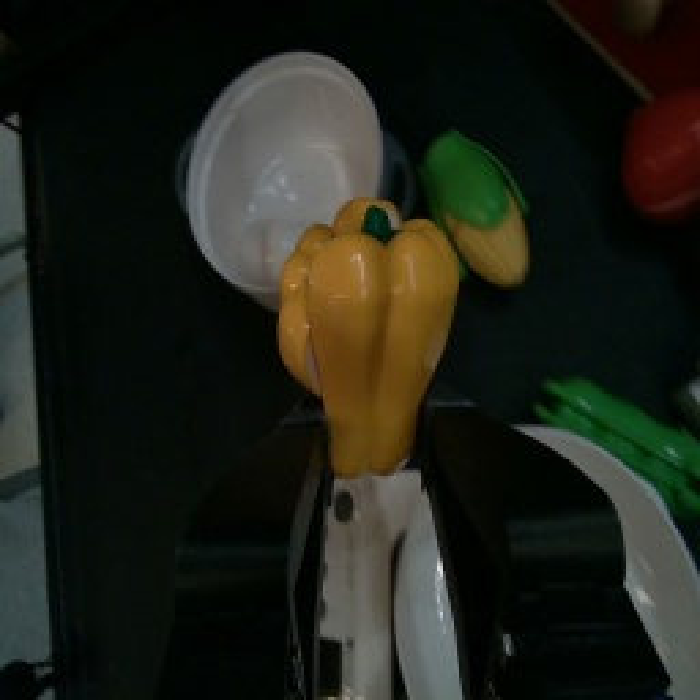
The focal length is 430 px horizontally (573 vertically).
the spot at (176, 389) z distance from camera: 29 cm
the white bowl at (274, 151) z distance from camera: 28 cm
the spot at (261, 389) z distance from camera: 28 cm
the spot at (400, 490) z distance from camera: 22 cm
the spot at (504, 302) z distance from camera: 26 cm
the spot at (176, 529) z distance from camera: 27 cm
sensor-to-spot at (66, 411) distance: 30 cm
